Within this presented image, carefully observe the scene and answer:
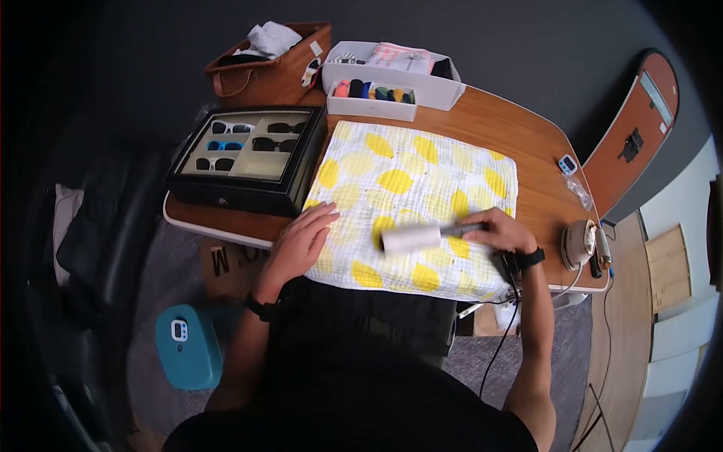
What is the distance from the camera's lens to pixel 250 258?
88.9cm

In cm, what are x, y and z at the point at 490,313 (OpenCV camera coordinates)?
(51.6, 35.1, 87.6)

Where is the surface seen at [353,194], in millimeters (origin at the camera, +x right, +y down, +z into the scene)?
(-38, -78, 454)

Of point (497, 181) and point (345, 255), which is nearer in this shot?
point (345, 255)

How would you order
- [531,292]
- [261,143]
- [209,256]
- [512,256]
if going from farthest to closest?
[209,256] > [261,143] > [512,256] > [531,292]

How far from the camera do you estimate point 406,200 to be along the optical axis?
45.8 centimetres

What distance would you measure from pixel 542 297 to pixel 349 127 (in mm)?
539

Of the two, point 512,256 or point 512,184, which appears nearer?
point 512,256

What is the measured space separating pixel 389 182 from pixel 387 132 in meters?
0.128

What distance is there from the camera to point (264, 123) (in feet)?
1.577

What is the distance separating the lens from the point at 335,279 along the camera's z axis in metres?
0.416

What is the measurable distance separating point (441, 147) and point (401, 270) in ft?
0.990

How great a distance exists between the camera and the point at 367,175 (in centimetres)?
46.5

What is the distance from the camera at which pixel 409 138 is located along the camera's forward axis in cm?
49.4

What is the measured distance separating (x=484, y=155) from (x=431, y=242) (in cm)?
29.1

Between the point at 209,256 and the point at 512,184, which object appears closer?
the point at 512,184

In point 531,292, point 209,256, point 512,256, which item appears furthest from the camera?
point 209,256

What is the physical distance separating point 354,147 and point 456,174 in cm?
23.2

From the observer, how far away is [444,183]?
0.476m

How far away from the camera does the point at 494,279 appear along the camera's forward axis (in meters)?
0.405

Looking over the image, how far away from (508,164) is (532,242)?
241 millimetres

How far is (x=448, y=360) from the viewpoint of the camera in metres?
0.970

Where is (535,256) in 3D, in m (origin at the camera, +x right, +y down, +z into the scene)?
(0.296, 0.043, 0.346)
